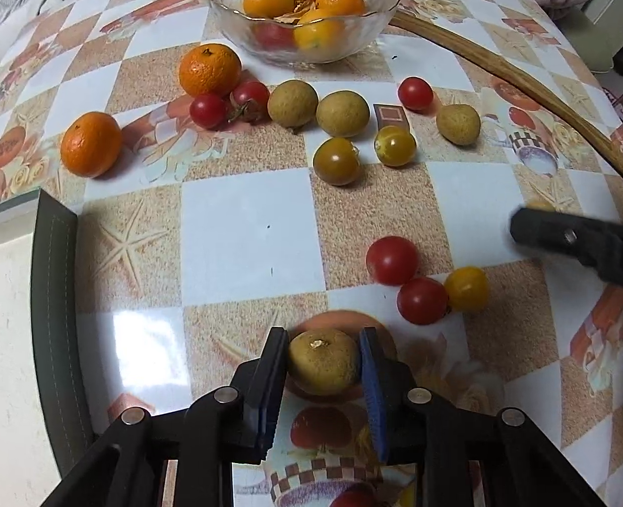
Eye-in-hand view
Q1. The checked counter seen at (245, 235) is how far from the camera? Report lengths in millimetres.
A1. 143 millimeters

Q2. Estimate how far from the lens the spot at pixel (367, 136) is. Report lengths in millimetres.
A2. 163 millimeters

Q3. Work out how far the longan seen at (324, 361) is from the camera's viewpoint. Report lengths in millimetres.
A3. 103 millimeters

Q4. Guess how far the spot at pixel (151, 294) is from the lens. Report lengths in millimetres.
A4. 132 millimeters

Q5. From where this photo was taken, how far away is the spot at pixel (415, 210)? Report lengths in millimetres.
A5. 152 millimeters

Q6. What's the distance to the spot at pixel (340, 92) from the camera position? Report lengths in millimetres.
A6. 144 millimeters

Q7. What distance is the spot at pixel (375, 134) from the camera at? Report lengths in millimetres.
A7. 164 millimeters

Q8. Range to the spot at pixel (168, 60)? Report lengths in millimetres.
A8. 175 millimeters

